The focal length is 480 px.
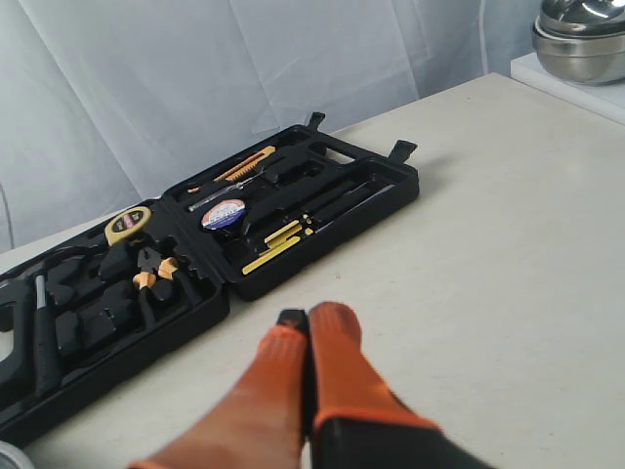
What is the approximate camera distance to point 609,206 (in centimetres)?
40.2

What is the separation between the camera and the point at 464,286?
1.238 ft

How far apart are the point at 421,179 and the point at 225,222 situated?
21.7cm

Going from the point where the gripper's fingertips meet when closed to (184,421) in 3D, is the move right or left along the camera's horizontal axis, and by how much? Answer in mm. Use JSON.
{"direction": "left", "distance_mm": 91}

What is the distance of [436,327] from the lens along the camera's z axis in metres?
0.353

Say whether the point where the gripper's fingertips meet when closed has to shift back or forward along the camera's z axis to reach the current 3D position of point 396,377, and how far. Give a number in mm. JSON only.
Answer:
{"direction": "forward", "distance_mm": 208}

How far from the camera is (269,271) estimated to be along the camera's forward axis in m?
0.434

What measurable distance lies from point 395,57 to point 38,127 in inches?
20.41

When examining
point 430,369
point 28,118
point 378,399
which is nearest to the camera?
point 378,399

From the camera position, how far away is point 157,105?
69.7cm

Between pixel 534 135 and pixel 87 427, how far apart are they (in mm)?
505

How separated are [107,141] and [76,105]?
2.48 inches

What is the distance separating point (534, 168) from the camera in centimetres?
47.5

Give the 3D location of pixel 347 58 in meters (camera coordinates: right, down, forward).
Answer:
(0.053, -0.230, 0.709)

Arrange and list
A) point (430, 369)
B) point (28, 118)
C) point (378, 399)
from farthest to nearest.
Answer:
point (28, 118) → point (430, 369) → point (378, 399)

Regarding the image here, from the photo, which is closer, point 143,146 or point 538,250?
point 538,250

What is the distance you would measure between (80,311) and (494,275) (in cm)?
39.3

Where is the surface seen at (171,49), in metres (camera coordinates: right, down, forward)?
(-0.191, -0.226, 0.662)

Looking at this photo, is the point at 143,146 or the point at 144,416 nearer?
the point at 144,416

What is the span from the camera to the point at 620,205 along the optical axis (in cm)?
40.0

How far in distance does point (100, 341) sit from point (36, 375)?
0.053 m

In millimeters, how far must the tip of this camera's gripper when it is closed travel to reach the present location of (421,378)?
229

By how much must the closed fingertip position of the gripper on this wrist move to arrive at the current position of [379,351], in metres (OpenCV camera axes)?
(0.050, 0.067, 0.230)

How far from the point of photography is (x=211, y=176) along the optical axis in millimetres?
657

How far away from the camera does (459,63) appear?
2.398 feet

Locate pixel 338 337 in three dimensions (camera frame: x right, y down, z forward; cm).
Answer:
(0.6, 2.5, 9.8)

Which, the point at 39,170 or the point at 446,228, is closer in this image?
the point at 446,228
